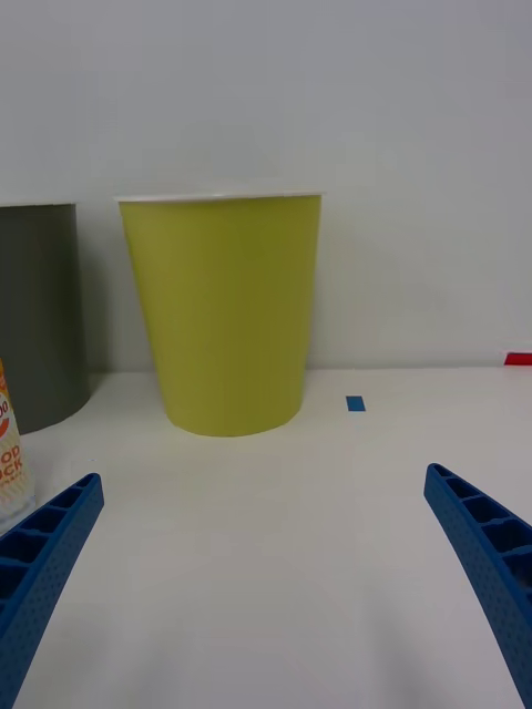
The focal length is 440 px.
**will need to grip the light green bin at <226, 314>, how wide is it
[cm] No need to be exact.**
17 centimeters

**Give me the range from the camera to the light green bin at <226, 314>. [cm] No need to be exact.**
39 centimeters

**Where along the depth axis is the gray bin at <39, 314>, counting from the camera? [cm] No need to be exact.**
43 centimeters

